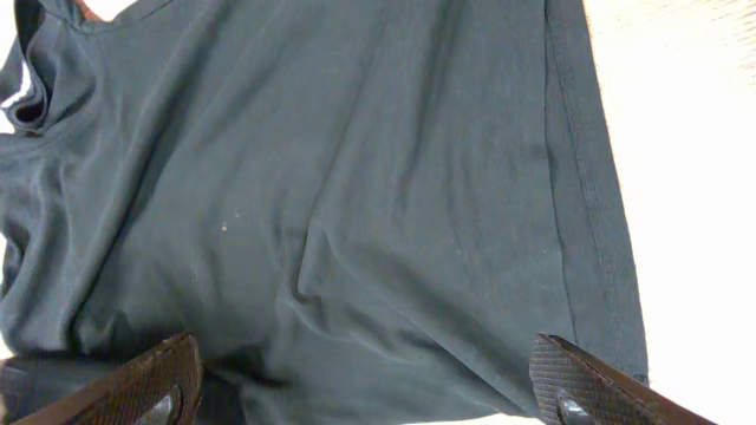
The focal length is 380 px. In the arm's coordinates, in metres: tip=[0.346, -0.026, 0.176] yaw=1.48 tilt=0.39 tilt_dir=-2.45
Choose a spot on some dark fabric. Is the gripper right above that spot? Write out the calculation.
Dark fabric: pixel (308, 184)
Spot straight below the gripper: (449, 220)
Error right in the picture ≈ -0.110 m
Error up in the picture ≈ 0.022 m
Picture right, in the arm's axes = (cos(yaw), sin(yaw)) = (cos(1.48), sin(1.48)) = (0.091, 0.996)
Picture up, in the arm's axes = (-sin(yaw), cos(yaw)) = (-0.996, 0.091)
Move = error right × picture right + error up × picture up = -0.110 × (0.091, 0.996) + 0.022 × (-0.996, 0.091) = (-0.032, -0.108) m
New position = tip + move = (0.346, -0.026) + (-0.032, -0.108) = (0.314, -0.134) m
Length of the move = √((-0.032)² + (-0.108)²) = 0.113 m
Lined up (within 0.02 m)? 0.113 ≥ 0.02, so no
